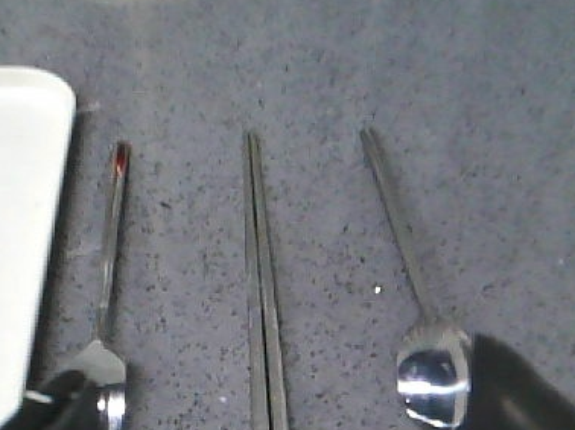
In the left-right direction, the chopsticks near (265,294) are displaced from the claw by 0.3 inches left.
Between the spoon near (417,283) and the fork near (104,357), the end effector is closest to the fork.
The photo places the chopsticks near (265,294) at a depth of 13.0 inches.
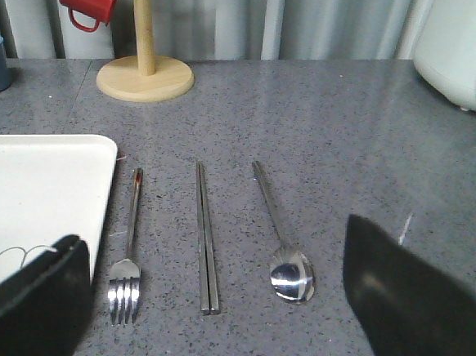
In the left-right direction, the tray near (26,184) is displaced from the claw by 7.8 inches left.
The photo places the tray at a depth of 16.5 inches.
